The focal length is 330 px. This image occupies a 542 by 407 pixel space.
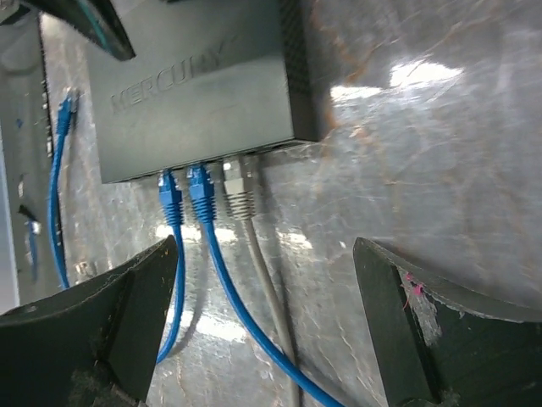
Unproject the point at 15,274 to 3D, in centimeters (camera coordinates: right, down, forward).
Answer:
(-31.0, 8.5, 40.0)

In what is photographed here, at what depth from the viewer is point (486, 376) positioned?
63 mm

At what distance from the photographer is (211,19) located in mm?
166

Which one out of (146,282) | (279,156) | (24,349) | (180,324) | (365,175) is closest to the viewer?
(24,349)

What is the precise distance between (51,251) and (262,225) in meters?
0.28

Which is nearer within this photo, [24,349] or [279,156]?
[24,349]

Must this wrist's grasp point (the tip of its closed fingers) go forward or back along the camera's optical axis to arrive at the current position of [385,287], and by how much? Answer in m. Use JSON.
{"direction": "back", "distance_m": 0.036}

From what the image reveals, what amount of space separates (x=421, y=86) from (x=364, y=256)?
0.07 metres

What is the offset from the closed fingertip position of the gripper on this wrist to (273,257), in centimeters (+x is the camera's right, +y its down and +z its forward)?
(0.5, 0.9, 3.9)

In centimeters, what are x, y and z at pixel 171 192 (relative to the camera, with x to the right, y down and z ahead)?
(-6.1, -0.8, 20.7)

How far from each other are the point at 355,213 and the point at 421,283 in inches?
2.66

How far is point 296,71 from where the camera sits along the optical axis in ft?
0.51

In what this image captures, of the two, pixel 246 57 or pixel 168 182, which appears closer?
pixel 246 57

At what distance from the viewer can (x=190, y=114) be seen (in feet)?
0.59

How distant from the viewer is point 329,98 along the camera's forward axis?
0.16 meters

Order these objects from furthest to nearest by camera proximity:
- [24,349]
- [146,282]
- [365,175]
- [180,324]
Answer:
1. [180,324]
2. [365,175]
3. [146,282]
4. [24,349]

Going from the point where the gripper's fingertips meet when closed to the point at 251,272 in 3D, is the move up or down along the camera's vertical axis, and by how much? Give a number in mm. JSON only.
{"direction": "down", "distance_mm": 20}

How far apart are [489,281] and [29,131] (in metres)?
0.42

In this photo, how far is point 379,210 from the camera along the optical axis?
0.15 meters

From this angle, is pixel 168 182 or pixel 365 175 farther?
pixel 168 182

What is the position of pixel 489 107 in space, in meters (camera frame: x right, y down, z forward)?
(0.084, -0.037, 0.125)

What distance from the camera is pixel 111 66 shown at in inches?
8.54

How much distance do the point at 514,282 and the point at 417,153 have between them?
0.204 ft

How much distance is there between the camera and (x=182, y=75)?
0.18m

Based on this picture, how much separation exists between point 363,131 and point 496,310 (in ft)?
0.32

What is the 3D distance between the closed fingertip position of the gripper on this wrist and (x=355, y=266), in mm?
43

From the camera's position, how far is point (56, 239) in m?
0.32
